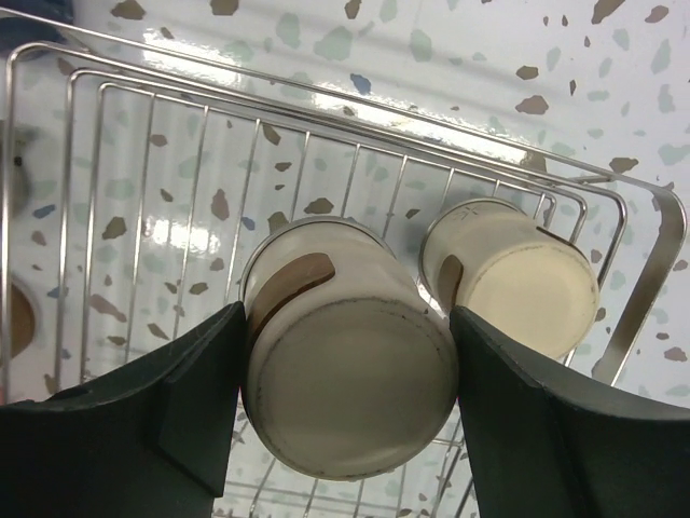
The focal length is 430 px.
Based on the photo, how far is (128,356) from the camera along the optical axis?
315 mm

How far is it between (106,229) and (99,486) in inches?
10.31

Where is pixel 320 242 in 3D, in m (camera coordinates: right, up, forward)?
(-0.012, 0.008, 0.155)

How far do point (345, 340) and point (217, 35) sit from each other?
22.4 centimetres

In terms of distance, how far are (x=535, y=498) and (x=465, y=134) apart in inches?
9.41

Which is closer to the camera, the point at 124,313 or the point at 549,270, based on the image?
the point at 549,270

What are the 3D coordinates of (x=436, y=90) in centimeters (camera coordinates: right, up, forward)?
(5.2, 11.1, 26.7)

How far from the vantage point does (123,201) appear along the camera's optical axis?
28.0cm

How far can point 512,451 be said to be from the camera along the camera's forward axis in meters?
0.090

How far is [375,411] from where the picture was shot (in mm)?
122

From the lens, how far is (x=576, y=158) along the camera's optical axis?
0.930 feet

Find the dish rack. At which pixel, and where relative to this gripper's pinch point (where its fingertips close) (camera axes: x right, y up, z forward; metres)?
[636,291], offset (0.136, 0.005, 0.050)

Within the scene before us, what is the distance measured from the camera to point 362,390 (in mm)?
119

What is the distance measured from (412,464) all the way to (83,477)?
13.31 inches

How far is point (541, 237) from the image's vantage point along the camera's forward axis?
19.0 cm

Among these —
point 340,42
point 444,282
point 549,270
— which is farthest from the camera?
point 340,42

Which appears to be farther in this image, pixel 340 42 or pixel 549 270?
pixel 340 42

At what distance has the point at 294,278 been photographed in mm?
128

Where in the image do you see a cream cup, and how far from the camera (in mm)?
(356, 367), 117 mm
